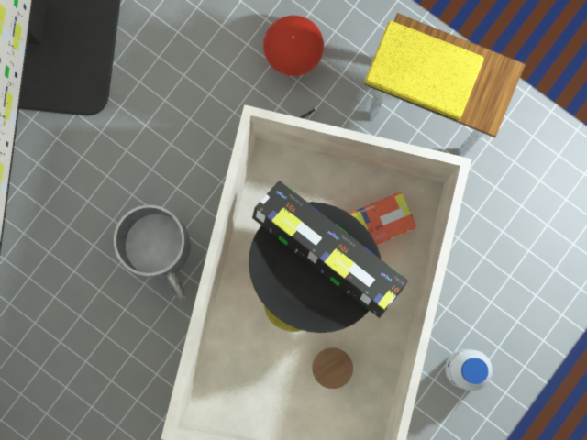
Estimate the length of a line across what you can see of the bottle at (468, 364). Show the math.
Physical span ≈ 4.7 cm
Edges: (468, 349), (468, 390)
Span in pixels = 390 - 349 = 41 px
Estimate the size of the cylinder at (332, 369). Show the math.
Physical span ≈ 4.9 cm
Edges: (332, 347), (332, 388)
Span in pixels = 388 - 347 = 41 px
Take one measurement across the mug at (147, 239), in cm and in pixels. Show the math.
Physical span ≈ 9.7 cm
Edges: (118, 222), (185, 262)
Span in pixels = √((185 - 118)² + (262 - 222)²) = 78 px
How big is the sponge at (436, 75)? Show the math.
Physical span ≈ 10.8 cm
Edges: (376, 52), (471, 89)
Span in pixels = √((471 - 376)² + (89 - 52)²) = 102 px
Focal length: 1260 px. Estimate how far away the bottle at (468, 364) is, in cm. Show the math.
Distance from the camera = focal length × physical span / span in pixels = 1260 × 4.7 / 41 = 144.4 cm
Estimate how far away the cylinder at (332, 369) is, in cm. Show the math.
Distance from the camera = focal length × physical span / span in pixels = 1260 × 4.9 / 41 = 150.6 cm
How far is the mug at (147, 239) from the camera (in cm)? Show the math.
Distance from the camera = focal length × physical span / span in pixels = 1260 × 9.7 / 78 = 156.7 cm
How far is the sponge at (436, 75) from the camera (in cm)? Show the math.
Distance from the camera = focal length × physical span / span in pixels = 1260 × 10.8 / 102 = 133.4 cm
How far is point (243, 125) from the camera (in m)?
1.410
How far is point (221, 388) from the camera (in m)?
1.549
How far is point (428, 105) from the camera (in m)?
1.346
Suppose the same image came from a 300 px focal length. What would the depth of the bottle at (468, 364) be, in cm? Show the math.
Distance from the camera = focal length × physical span / span in pixels = 300 × 4.7 / 41 = 34.4 cm
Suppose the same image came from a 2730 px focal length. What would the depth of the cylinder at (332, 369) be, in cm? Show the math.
Distance from the camera = focal length × physical span / span in pixels = 2730 × 4.9 / 41 = 326.3 cm
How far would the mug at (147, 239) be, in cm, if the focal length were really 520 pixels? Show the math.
Distance from the camera = focal length × physical span / span in pixels = 520 × 9.7 / 78 = 64.7 cm
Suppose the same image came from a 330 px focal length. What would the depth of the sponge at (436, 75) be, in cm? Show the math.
Distance from the camera = focal length × physical span / span in pixels = 330 × 10.8 / 102 = 34.9 cm
